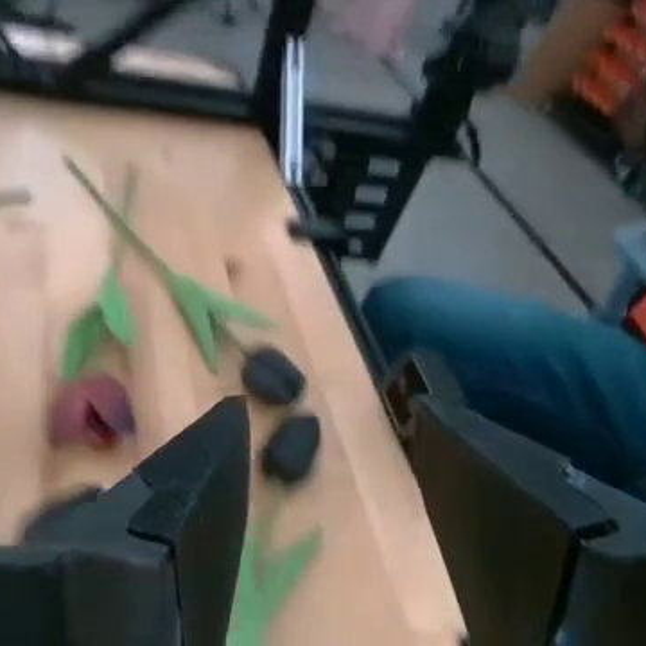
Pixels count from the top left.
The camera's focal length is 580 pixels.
**how far is the leaf seen at <87, 329> off the gripper centerline, left or right?**
Measured sideways from the fingers, the position of the leaf seen at <87, 329> is 5.5 in left.

**Is the green stem seen at <119, 223> left or right of the robot hand?**
In this image, the green stem seen at <119, 223> sits on the gripper's left.

**how far ahead along the gripper direction is the leaf seen at <87, 329>**
The axial distance from the jaws to the leaf seen at <87, 329> is 10.8 in.

